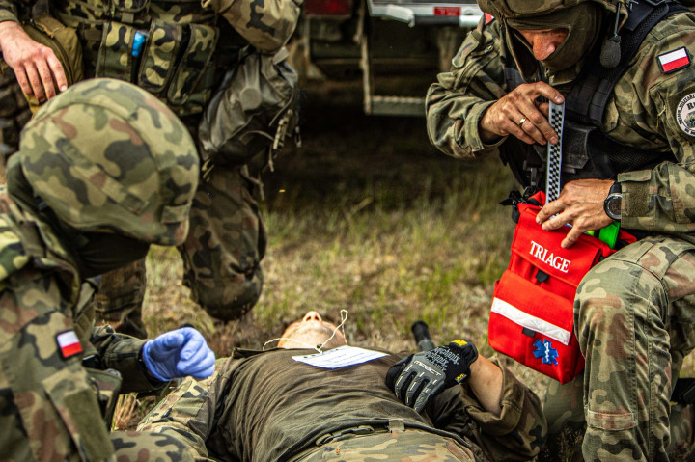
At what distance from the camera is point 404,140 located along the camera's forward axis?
20.3 ft

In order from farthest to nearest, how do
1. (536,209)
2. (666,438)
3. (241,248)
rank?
(241,248)
(536,209)
(666,438)

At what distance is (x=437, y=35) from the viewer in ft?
14.2

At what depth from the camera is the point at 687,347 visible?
2467 mm

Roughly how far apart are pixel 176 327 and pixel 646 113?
210 cm

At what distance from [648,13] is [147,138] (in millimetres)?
1549

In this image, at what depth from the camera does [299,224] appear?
4731mm

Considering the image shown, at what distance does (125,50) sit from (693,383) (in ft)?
6.80

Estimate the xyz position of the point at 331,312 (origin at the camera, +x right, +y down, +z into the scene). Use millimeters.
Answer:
(-69, 352, 3853)

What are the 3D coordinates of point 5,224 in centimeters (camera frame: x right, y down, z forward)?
(-65, -1, 169)

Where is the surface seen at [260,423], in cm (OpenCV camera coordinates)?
(-23, 52, 238)

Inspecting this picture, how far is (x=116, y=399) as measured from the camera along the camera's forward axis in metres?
2.04

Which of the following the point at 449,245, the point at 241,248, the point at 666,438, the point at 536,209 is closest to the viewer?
the point at 666,438

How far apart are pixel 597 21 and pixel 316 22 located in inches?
88.8

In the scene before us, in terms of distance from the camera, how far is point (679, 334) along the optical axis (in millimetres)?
2454

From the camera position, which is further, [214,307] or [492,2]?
[214,307]

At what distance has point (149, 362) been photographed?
7.25 ft

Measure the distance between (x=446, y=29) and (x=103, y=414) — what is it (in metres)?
2.90

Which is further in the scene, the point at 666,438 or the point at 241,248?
the point at 241,248

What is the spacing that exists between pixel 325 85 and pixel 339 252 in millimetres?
2612

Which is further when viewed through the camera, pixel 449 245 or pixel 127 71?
pixel 449 245

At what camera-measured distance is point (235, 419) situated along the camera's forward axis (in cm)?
248

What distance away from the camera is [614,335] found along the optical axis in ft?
7.50
